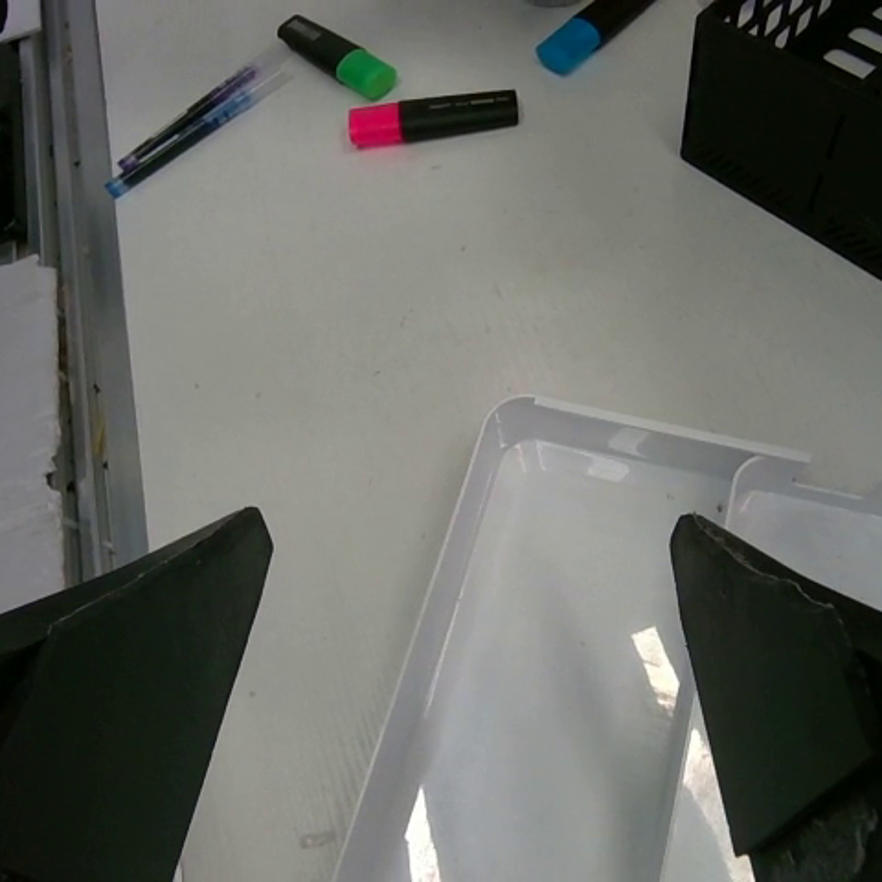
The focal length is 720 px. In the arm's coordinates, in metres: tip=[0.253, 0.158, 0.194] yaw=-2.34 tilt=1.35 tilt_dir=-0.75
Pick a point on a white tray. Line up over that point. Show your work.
White tray: at (541, 754)
Going straight down, the gripper lands at: (527, 673)
Offset right in the image: about 0.005 m
Offset up in the image: about -0.033 m
Image right, in the arm's axes = (cos(yaw), sin(yaw)) = (cos(-2.34), sin(-2.34)) = (-0.696, -0.718)
Image up, in the arm's axes = (-sin(yaw), cos(yaw)) = (0.718, -0.696)
Move = offset right * image right + offset up * image up = 0.005 * (-0.696, -0.718) + (-0.033) * (0.718, -0.696) = (-0.027, 0.019) m
New position = tip + move = (0.253, 0.158) + (-0.027, 0.019) = (0.226, 0.177) m
Length of the move = sqrt((-0.027)^2 + 0.019^2) = 0.033 m
Lined up to begin with (within 0.02 m)? 0.033 >= 0.02, so no
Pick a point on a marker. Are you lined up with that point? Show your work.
Marker: at (454, 114)
Going straight down, the gripper lands at: (527, 673)
Offset right in the image: about -0.039 m
Offset up in the image: about 0.325 m
Image right, in the arm's axes = (cos(yaw), sin(yaw)) = (cos(-2.34), sin(-2.34)) = (-0.696, -0.718)
Image up, in the arm's axes = (-sin(yaw), cos(yaw)) = (0.718, -0.696)
Move = offset right * image right + offset up * image up = -0.039 * (-0.696, -0.718) + 0.325 * (0.718, -0.696) = (0.260, -0.198) m
New position = tip + move = (0.253, 0.158) + (0.260, -0.198) = (0.513, -0.040) m
Length of the move = sqrt(0.260^2 + (-0.198)^2) = 0.327 m
Lined up (within 0.02 m)? 0.327 >= 0.02, so no
